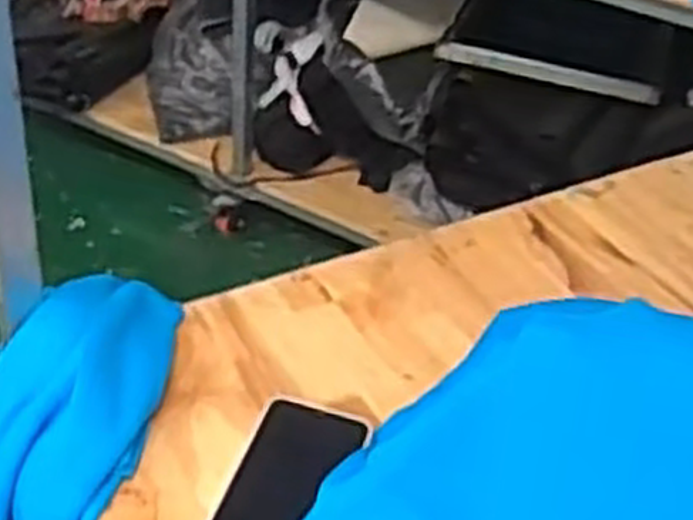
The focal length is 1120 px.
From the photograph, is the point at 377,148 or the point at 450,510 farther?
the point at 377,148

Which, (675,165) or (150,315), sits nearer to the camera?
(150,315)

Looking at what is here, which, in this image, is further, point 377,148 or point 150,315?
point 377,148

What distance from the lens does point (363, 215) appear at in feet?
7.315

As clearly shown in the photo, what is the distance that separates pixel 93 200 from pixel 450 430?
183.3cm

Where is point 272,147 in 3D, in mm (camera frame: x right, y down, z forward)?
(-149, -224, 2231)

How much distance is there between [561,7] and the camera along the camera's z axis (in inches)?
83.76

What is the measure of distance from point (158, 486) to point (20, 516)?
9.7cm

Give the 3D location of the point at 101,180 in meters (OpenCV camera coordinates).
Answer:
(-0.531, -0.173, 2.397)

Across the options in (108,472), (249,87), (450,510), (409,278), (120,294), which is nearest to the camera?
(450,510)

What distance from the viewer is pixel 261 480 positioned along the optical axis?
0.752 m

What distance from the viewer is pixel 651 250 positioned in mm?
996

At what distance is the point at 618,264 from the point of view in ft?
3.202

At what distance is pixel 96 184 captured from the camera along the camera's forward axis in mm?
2408

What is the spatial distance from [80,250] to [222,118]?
1.310 feet

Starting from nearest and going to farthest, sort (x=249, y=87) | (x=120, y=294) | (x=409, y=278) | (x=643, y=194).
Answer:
(x=120, y=294), (x=409, y=278), (x=643, y=194), (x=249, y=87)

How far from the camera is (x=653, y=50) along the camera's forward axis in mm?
2071

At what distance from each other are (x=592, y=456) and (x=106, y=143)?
1856mm

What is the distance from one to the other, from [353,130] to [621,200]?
46.15 inches

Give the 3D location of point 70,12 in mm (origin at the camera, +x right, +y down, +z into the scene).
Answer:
(-654, -586, 2621)

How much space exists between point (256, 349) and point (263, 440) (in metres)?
0.105

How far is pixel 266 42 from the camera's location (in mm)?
2316

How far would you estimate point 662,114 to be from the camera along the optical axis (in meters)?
2.011
